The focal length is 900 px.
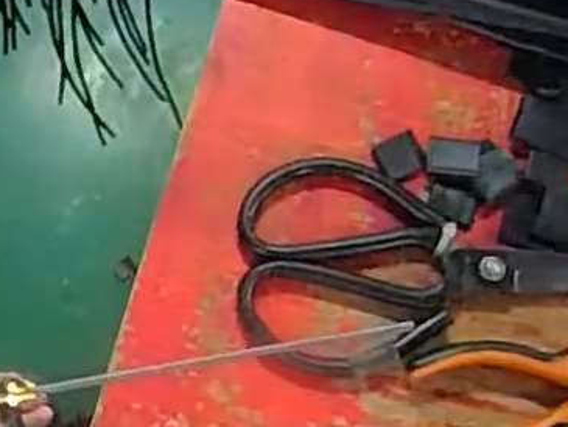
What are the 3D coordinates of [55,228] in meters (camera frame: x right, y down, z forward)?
(-0.329, 0.022, 1.274)

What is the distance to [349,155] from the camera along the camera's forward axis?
50.6cm

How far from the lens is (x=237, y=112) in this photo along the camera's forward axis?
0.501 m

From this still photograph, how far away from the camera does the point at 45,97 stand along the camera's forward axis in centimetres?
133.4

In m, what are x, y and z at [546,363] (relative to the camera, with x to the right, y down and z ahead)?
(0.127, 0.073, 0.463)

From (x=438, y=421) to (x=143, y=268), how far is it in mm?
167

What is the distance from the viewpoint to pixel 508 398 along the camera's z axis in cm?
47.4

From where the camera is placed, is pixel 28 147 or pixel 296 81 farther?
pixel 28 147

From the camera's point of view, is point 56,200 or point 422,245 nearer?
point 422,245

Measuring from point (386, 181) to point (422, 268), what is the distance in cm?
5.2

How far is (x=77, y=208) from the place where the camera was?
128.8 cm

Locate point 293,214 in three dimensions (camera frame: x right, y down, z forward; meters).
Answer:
(0.004, 0.000, 0.485)

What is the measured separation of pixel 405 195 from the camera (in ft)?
1.640

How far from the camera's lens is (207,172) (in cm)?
48.7

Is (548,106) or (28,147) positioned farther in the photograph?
(28,147)

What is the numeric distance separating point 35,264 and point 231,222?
83.3 cm

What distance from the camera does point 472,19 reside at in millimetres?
521

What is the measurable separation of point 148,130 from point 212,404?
2.916 ft

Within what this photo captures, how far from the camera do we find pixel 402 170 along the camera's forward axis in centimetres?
50.4

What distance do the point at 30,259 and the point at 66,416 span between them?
0.829ft

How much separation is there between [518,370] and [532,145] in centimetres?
12.2
